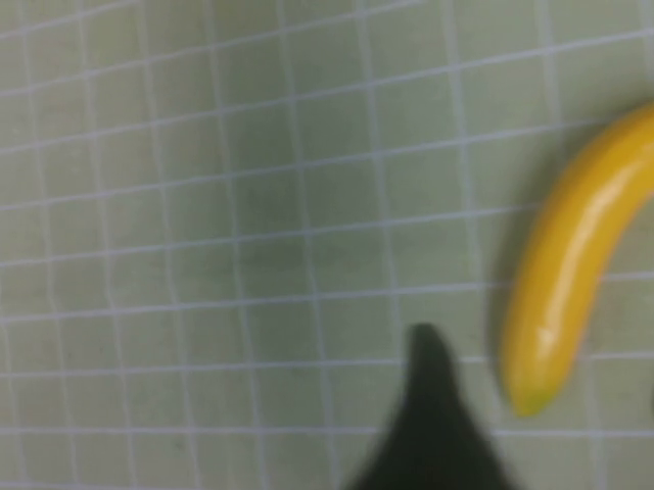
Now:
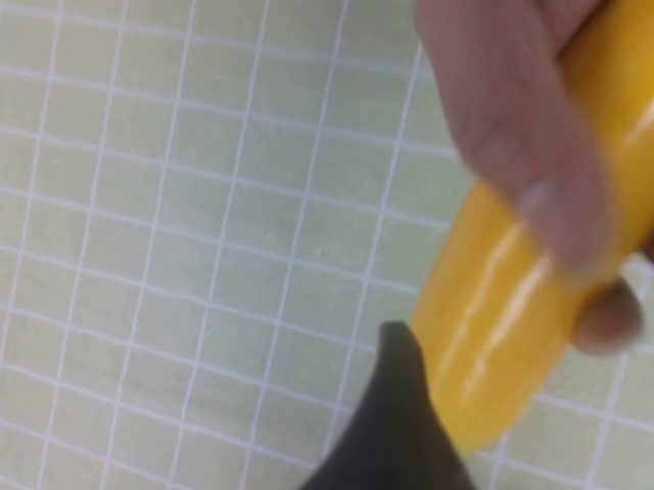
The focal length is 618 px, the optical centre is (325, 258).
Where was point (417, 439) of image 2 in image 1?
on the gripper
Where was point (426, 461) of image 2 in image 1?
on the gripper
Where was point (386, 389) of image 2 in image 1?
on the gripper
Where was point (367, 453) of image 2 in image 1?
on the gripper
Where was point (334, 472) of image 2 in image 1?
on the gripper
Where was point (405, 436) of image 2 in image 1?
on the gripper
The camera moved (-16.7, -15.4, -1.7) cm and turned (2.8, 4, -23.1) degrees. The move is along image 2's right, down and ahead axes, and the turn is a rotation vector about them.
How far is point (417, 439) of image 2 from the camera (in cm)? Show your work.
In image 1: it moves with the camera, so can't triangulate
Depth ≈ 7.5 cm
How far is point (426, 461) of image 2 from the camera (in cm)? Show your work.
In image 1: it moves with the camera, so can't triangulate
Depth ≈ 6.9 cm
